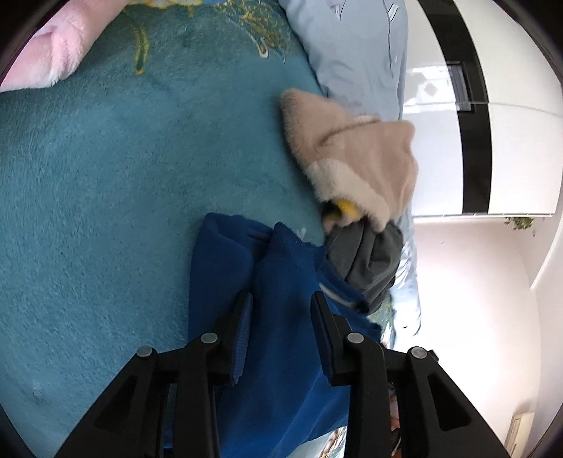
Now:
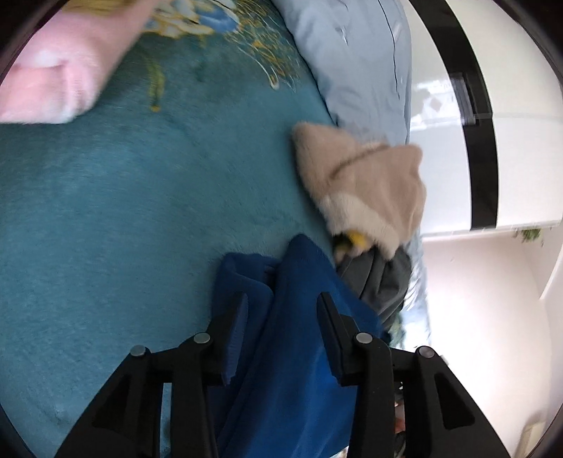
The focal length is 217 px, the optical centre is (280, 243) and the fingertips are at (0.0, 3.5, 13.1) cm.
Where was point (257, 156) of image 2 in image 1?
[243, 119]
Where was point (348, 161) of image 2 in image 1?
[338, 130]
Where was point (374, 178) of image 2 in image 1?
[365, 149]
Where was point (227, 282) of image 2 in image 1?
[208, 244]
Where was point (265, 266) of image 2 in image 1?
[249, 228]
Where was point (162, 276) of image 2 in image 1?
[139, 236]
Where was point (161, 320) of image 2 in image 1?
[137, 283]
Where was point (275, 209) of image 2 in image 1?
[260, 172]
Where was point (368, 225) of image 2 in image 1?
[358, 194]
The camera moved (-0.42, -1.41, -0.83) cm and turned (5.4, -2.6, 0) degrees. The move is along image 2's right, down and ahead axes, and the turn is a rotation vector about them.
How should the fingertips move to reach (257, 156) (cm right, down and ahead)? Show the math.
In image 1: (243, 119)
Lens distortion: too large to triangulate
Estimated depth ≈ 19.0 cm
Right of the camera ≈ -2.2 cm
Down from the camera ≈ -8.2 cm
From the fingertips = (right, down, depth) - fingertips = (-2.2, -8.2, 19.0) - (0.0, 3.5, 13.1) = (-2.2, -11.7, 5.9) cm
Between the fingers? no
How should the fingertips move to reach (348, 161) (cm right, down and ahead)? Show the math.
In image 1: (338, 130)
Lens distortion: too large to triangulate
Estimated depth ≈ 27.0 cm
Right of the camera ≈ 9.3 cm
Down from the camera ≈ -11.2 cm
From the fingertips = (right, down, depth) - fingertips = (9.3, -11.2, 27.0) - (0.0, 3.5, 13.1) = (9.3, -14.7, 13.9) cm
Between the fingers? no
